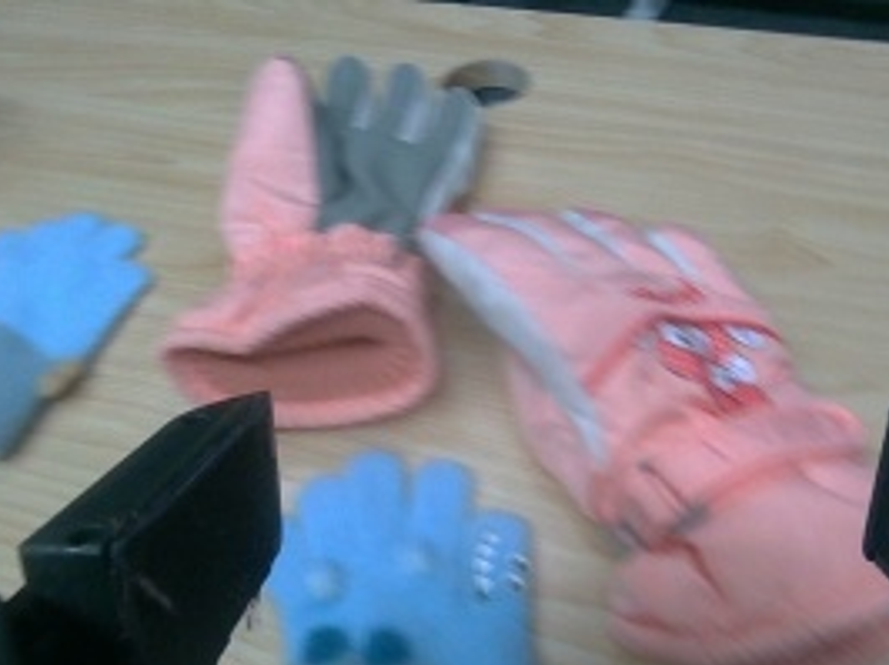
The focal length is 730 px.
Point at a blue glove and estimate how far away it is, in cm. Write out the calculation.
Location: (399, 576)
Edge pixels: (282, 626), (526, 626)
Size in the image = 526 - 282 = 244 px
Actual size ≈ 7.4 cm
Distance from the camera = focal length × actual size / size in the image = 730 × 7.4 / 244 = 22.1 cm
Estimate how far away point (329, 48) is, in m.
0.442
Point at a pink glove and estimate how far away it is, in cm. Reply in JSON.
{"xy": [312, 329], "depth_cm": 24.5}
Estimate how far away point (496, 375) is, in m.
0.281
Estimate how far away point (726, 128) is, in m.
0.365
